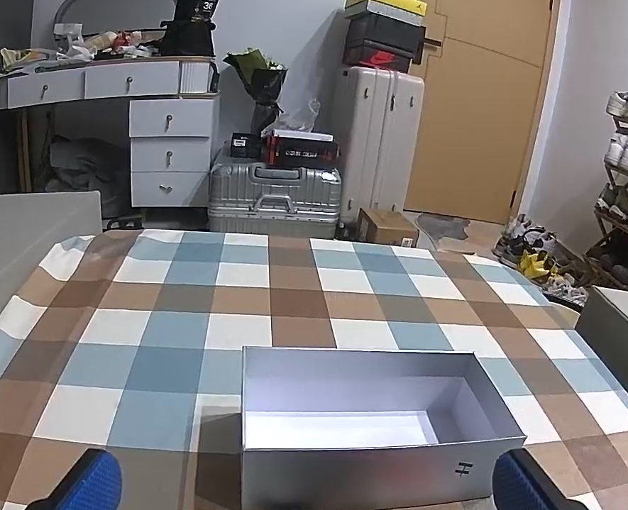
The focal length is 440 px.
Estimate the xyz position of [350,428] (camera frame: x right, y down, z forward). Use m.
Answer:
(0.029, 0.132, 0.316)

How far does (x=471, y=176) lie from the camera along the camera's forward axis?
2.384 metres

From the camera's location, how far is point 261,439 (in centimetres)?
29.4

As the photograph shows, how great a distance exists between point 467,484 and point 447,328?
24.5 cm

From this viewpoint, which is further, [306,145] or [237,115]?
[237,115]

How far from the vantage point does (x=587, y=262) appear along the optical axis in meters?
1.619

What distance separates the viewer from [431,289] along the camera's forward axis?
56.7cm

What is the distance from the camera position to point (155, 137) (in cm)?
163.7

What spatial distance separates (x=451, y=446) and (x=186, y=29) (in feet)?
5.768

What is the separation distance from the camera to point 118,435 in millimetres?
278

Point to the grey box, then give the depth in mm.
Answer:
[375,469], 229 mm

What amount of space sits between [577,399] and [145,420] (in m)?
0.414

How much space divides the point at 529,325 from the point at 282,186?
114.9 centimetres

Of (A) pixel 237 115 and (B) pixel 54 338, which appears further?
(A) pixel 237 115

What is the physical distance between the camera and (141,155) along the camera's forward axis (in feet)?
5.457

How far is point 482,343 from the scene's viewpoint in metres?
0.457

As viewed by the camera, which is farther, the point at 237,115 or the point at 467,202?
the point at 467,202

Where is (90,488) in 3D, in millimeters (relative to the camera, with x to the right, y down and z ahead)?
(-52, 52, 80)
